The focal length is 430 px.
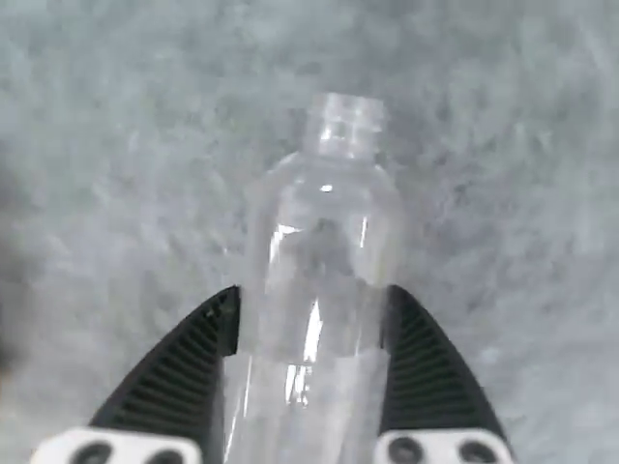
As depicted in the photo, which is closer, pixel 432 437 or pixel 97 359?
pixel 432 437

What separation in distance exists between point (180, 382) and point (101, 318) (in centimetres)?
6.9

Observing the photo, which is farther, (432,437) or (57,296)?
(57,296)

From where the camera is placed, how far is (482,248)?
0.459 feet

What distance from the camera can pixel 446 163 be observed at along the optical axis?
0.435 ft

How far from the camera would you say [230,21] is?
0.13m

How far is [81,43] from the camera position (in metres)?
0.13

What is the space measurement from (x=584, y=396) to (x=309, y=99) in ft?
0.47

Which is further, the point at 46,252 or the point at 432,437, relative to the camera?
the point at 46,252

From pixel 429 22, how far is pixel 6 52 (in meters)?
0.13

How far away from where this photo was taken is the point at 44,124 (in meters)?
0.14

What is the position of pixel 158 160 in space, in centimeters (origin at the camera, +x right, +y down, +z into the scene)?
(-5.1, -2.3, 13.8)

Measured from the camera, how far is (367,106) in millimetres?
127

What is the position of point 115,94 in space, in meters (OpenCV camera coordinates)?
(-0.063, -0.043, 0.137)

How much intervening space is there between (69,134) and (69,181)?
1.4 centimetres

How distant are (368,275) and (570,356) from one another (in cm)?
8.0

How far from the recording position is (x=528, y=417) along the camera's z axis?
0.523 ft

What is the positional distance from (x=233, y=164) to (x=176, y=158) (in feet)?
0.06

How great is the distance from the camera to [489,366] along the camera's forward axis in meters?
0.15

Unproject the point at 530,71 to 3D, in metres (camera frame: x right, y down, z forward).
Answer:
(0.061, -0.047, 0.126)

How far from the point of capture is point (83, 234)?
5.45 inches
